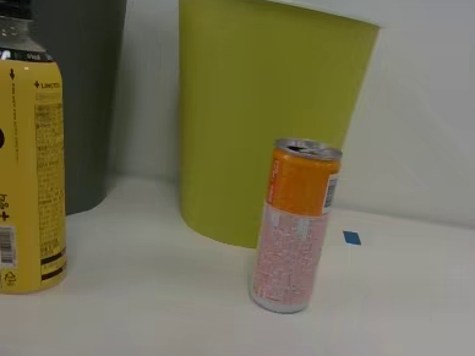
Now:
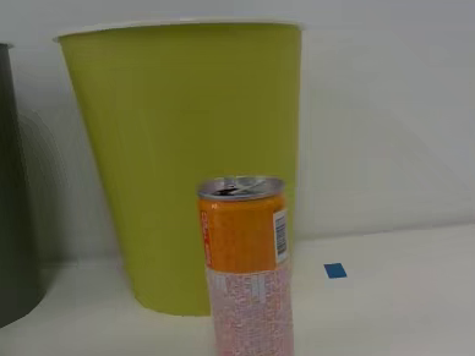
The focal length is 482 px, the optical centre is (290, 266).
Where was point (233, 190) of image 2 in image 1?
[301, 148]
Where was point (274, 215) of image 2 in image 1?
[330, 176]
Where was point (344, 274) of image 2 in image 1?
[359, 243]
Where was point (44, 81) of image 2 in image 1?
[145, 14]
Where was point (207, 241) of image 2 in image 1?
[273, 183]
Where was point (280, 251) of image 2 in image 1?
[326, 205]
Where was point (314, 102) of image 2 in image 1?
[370, 89]
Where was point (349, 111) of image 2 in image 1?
[398, 105]
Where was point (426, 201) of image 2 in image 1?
[443, 200]
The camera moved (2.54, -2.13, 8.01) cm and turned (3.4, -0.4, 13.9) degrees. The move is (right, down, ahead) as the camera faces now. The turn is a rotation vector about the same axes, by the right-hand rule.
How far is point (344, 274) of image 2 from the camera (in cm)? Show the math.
Match in image 1: (359, 243)
Lens distortion: small
With the camera's turn undone = (359, 243) rotated by (-3.4, 0.4, -13.9) degrees = (358, 255)
Disparity in y = 255 − 274 = -19 px
Pixels from centre = 255 − 266 = -11 px
Depth = (focal length × move down − pixels from centre × move ahead) / disparity = (482 × (-2.13) − (-11) × 8.01) / (-19) = (-1026.66 − (-88.11)) / (-19) = -938.55 / (-19) = 49.4 cm
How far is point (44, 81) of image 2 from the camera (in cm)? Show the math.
Match in image 1: (145, 14)
Lens distortion: small
With the camera's turn undone = (145, 14) rotated by (-3.4, 0.4, -13.9) degrees = (101, 90)
Disparity in x = 101 − 44 = 57 px
Pixels from centre = 101 − 290 = -189 px
Depth = (focal length × move right − pixels from centre × move ahead) / disparity = (482 × 2.54 − (-189) × 8.01) / 57 = (1224.28 − (-1513.89)) / 57 = 2738.17 / 57 = 48.0 cm
